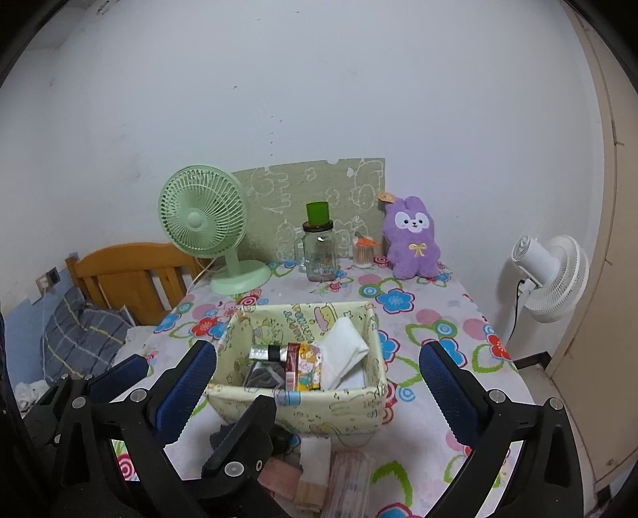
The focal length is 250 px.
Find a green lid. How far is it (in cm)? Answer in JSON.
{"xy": [318, 211], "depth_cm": 53.8}
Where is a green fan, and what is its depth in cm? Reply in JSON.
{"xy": [202, 202], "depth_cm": 44.3}
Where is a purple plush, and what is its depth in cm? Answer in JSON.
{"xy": [408, 225], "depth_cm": 56.4}
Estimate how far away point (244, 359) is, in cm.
32.9
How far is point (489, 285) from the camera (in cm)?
72.2
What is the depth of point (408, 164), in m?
0.587
